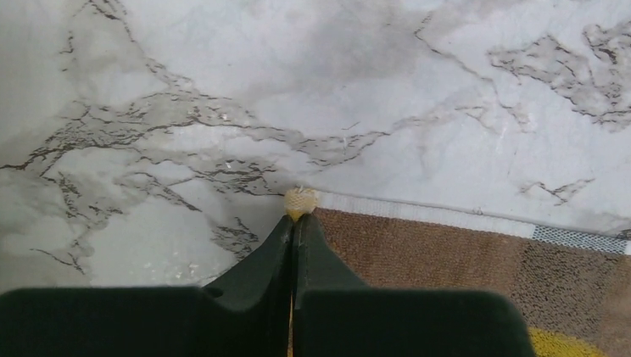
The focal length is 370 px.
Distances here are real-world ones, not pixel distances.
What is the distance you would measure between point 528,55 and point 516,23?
0.014m

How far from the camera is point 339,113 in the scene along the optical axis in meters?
0.146

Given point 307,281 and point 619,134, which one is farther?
point 619,134

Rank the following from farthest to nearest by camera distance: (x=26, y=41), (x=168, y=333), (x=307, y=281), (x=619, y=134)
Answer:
(x=619, y=134) → (x=26, y=41) → (x=307, y=281) → (x=168, y=333)

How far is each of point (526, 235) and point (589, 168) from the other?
40 mm

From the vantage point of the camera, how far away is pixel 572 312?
6.85 inches

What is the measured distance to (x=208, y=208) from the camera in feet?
0.486

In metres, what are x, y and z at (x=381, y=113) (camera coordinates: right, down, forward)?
(0.026, -0.026, 0.148)

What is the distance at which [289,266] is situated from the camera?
0.100 meters

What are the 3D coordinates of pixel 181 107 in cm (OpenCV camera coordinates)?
(-5.1, -2.7, 14.0)

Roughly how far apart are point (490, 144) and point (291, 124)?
0.084 metres

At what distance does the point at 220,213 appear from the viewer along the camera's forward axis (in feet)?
0.489

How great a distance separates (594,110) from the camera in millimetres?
156

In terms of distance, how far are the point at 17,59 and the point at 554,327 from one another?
0.254 m

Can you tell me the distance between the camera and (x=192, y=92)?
13.9 cm

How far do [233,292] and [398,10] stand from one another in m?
0.121

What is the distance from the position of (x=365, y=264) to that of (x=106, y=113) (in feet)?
0.396

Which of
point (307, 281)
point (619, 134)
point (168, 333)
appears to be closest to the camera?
point (168, 333)

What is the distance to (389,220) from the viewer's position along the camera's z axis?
6.16 inches

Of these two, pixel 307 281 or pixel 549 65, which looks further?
pixel 549 65

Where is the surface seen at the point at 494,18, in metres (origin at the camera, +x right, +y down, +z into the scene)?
(0.071, -0.064, 0.145)

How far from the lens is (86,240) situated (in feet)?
0.479

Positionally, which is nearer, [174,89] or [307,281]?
[307,281]
